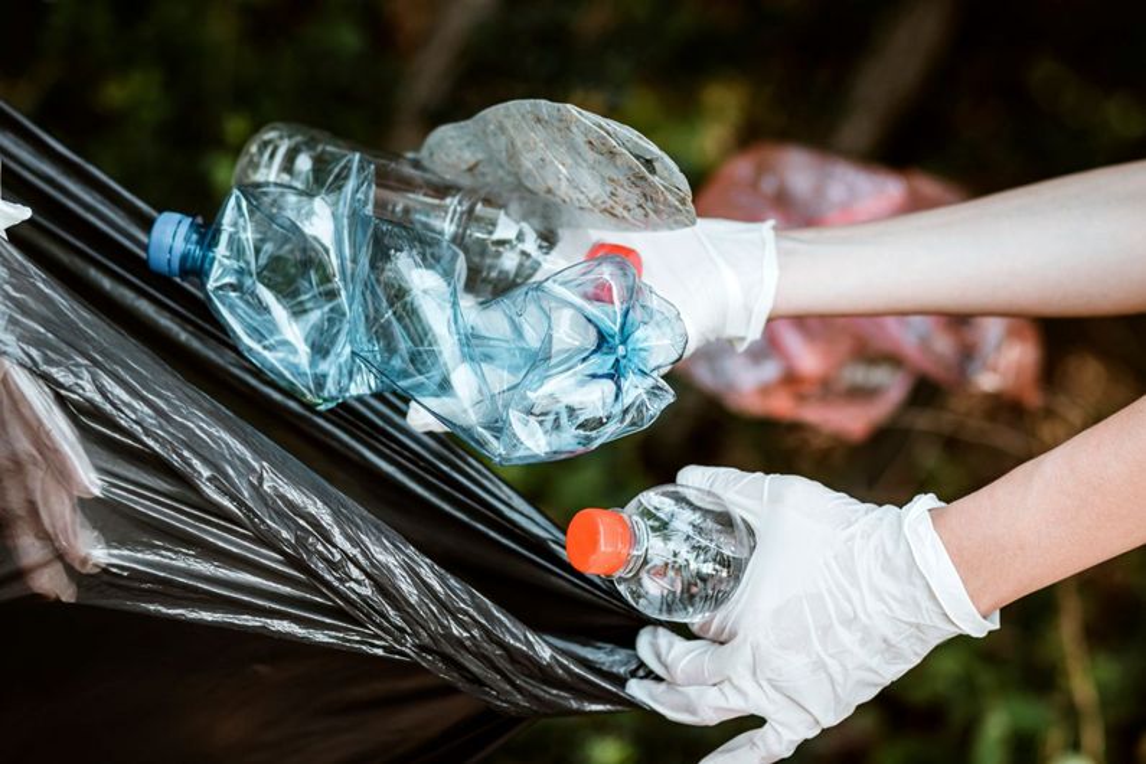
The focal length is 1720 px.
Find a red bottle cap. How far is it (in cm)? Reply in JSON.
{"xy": [598, 541], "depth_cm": 74.0}
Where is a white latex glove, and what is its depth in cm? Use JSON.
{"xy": [683, 278], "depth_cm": 85.8}
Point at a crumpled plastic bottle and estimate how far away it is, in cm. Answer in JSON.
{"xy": [421, 326], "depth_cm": 79.0}
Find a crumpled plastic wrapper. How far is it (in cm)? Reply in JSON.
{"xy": [849, 348], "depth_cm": 133.7}
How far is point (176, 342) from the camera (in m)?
0.808
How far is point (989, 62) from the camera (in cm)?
180.8
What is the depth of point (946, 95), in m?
1.813
